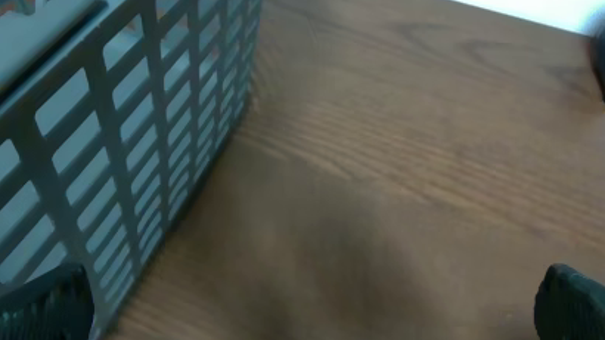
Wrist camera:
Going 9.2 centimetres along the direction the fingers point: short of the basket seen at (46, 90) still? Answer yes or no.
No
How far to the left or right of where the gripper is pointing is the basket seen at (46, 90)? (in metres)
Just about 0.073 metres left.
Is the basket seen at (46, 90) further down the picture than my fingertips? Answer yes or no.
No.
